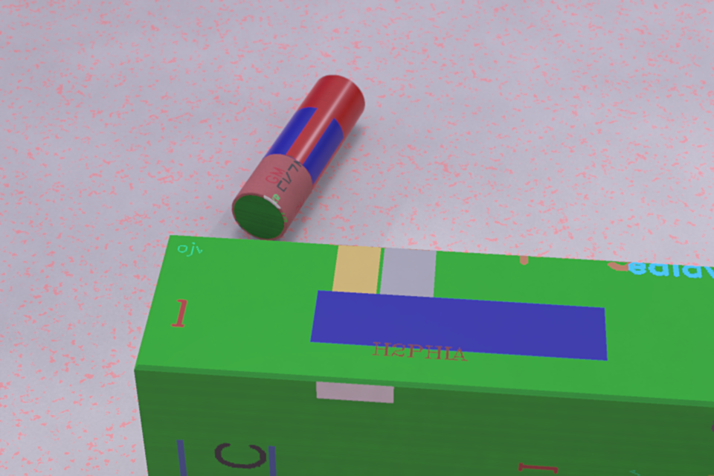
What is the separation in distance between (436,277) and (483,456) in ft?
0.128

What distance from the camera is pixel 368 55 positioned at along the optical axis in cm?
53.5

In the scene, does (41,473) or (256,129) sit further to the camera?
(256,129)

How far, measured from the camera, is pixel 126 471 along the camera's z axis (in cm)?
39.4

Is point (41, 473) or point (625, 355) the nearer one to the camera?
point (625, 355)

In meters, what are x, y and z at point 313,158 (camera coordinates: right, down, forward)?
(-0.013, -0.024, 0.468)

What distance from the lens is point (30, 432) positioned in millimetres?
404

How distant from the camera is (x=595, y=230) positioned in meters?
0.466

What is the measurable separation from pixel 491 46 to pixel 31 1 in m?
0.170

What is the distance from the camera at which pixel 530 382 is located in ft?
0.990

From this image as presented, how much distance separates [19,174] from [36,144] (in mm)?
16

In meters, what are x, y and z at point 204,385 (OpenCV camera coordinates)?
(-0.031, 0.030, 0.306)

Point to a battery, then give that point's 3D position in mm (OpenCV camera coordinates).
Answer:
[298, 158], at (-18, -24, 464)

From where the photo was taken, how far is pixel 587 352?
30.8 cm

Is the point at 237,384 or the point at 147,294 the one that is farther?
the point at 147,294

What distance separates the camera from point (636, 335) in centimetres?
31.2

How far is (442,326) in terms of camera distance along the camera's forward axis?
1.028ft

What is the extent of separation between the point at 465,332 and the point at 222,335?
50mm
